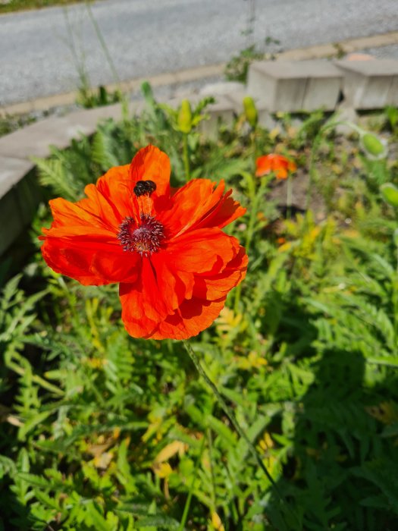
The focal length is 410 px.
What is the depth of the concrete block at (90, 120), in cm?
88.9
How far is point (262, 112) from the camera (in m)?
0.984
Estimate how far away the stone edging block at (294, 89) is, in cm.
95.8
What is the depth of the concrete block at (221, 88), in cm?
120.3
